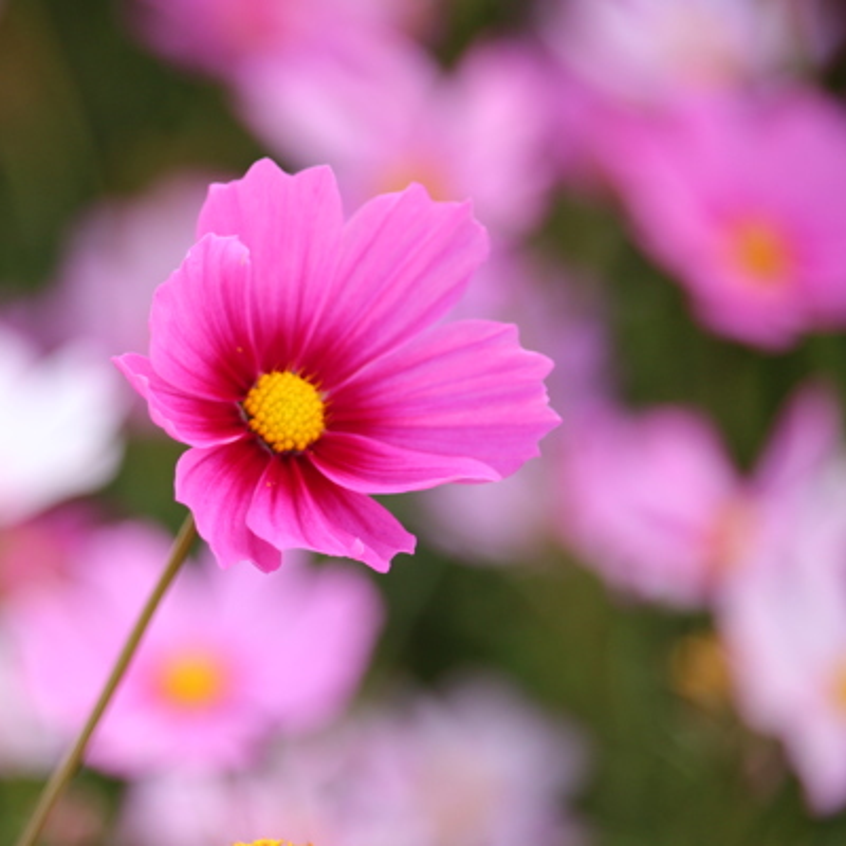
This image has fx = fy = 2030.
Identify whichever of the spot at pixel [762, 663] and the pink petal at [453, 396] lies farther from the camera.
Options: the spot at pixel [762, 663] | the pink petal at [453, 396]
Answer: the spot at pixel [762, 663]
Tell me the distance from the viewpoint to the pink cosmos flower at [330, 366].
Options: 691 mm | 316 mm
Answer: 316 mm
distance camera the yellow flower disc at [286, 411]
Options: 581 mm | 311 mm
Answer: 311 mm
